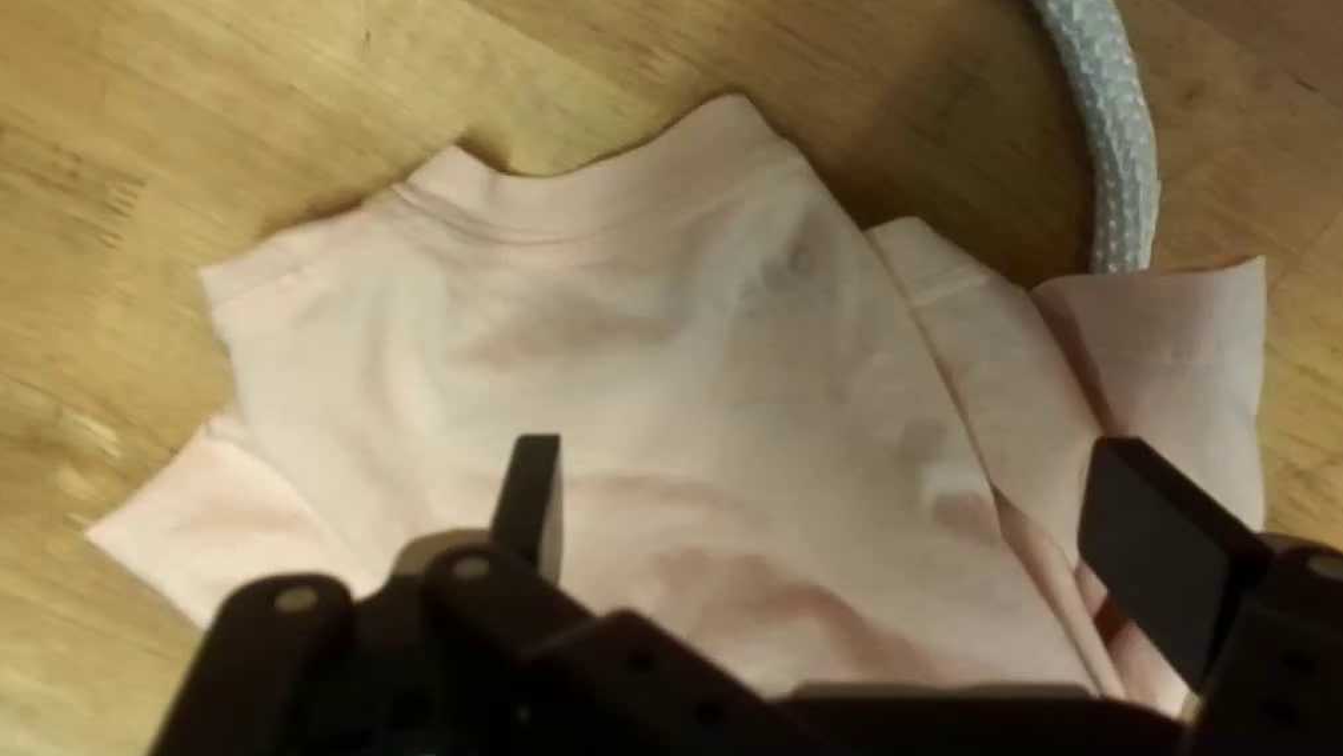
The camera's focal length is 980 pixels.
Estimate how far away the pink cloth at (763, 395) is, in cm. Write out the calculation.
True span ≈ 24.5 cm
Opposite edges: (219, 330), (1257, 455)
Apparent span = √((1257 - 219)² + (455 - 330)²) = 1045 px
Distance from the camera = focal length · true span / apparent span = 980 · 24.5 / 1045 = 23.0 cm
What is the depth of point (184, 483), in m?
0.26
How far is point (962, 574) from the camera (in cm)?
23.4
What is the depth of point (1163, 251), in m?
0.24
